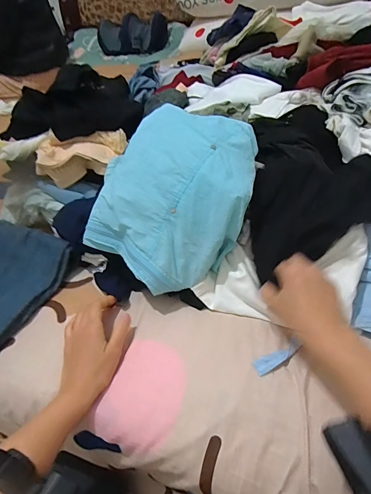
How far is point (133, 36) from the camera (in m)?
1.605
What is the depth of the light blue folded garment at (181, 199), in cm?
51.9
